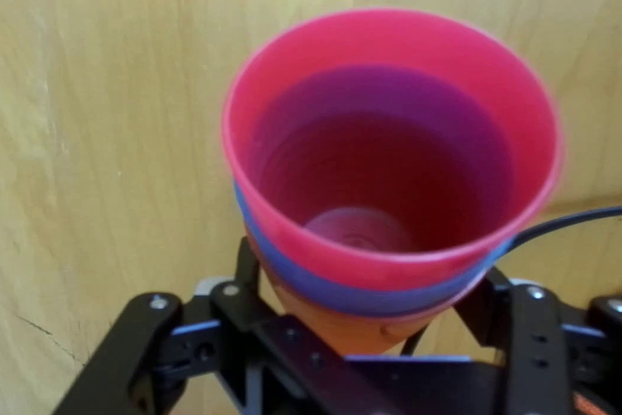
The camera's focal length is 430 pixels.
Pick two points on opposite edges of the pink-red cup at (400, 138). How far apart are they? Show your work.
Physical size: about 7.6 cm
Edge pixels: (250, 211), (534, 74)
Apparent size = sqrt((534 - 250)^2 + (211 - 74)^2) = 315 px
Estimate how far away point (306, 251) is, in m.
0.092
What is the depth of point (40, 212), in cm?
22.7
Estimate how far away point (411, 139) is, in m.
0.145
